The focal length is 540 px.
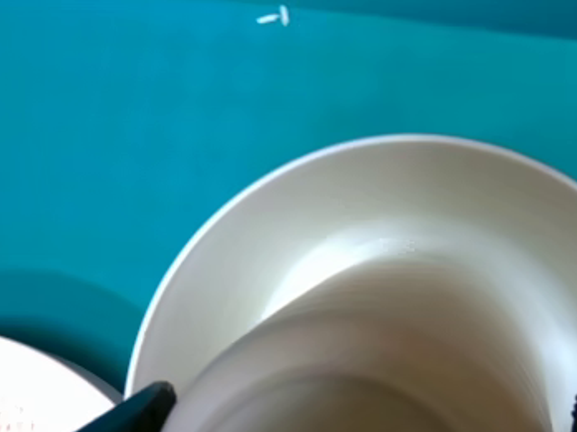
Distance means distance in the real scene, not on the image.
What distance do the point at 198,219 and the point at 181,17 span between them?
0.068 meters

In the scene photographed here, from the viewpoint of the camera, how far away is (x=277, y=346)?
7.7cm

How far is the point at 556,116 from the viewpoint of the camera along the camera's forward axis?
145 mm

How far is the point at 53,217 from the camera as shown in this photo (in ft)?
0.633

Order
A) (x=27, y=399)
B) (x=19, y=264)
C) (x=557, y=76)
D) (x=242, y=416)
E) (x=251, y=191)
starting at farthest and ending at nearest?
1. (x=19, y=264)
2. (x=27, y=399)
3. (x=557, y=76)
4. (x=251, y=191)
5. (x=242, y=416)

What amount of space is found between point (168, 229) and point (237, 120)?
0.041 metres

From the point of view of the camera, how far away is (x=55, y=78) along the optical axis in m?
0.199

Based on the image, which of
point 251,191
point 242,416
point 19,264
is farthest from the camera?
point 19,264

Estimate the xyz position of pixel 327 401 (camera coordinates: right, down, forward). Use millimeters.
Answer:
(5, 24, 70)

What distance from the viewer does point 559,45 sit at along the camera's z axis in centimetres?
14.6

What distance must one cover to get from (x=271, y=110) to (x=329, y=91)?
0.76 inches

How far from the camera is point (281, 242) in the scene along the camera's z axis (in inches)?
5.20

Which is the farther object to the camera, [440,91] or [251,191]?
[440,91]

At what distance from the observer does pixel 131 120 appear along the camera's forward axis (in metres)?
0.188

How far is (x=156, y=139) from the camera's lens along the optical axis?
0.184 metres

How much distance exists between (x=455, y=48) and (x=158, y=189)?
0.340 ft

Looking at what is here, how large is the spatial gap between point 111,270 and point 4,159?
58mm

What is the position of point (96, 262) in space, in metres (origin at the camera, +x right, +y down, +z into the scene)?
(-0.061, 0.015, 0.186)

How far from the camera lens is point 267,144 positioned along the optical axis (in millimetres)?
172

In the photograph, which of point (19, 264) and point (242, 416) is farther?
point (19, 264)

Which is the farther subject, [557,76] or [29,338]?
[29,338]

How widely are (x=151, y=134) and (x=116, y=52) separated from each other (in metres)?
0.033

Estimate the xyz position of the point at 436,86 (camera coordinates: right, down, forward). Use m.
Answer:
(0.045, -0.039, 0.157)
